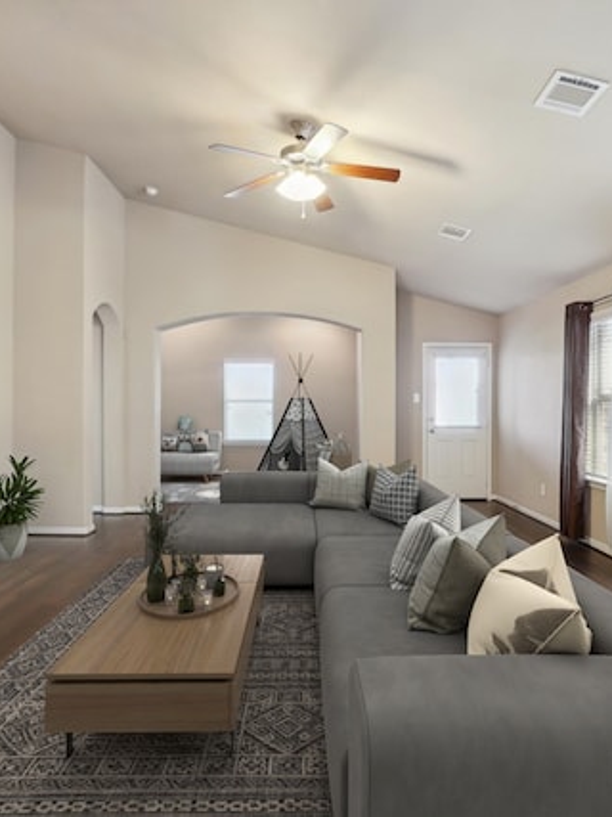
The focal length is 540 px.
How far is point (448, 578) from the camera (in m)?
1.92
